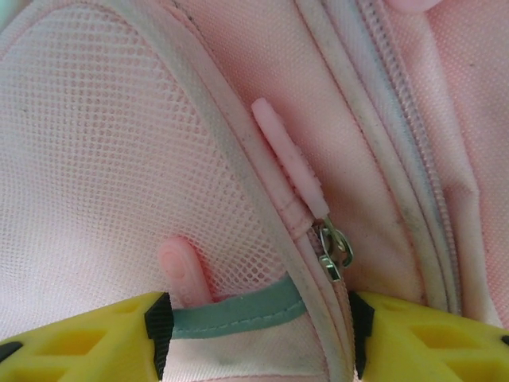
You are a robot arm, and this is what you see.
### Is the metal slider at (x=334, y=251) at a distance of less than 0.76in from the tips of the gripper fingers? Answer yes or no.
no

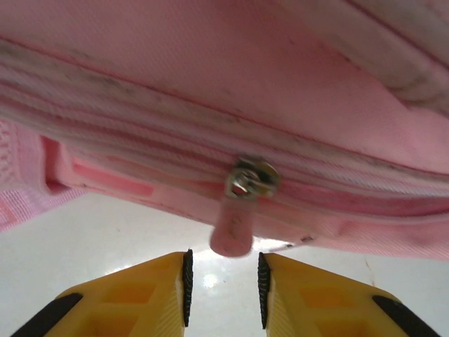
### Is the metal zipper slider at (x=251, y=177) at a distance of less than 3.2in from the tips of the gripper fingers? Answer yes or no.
yes

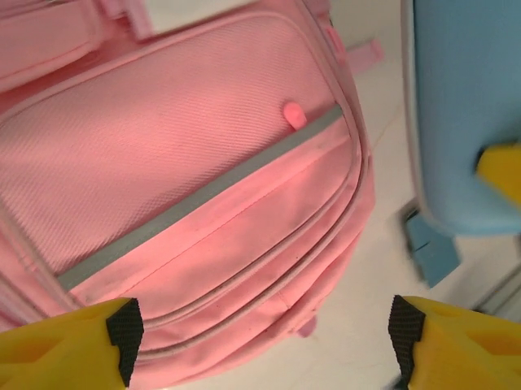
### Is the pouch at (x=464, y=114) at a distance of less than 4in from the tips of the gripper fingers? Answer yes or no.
no

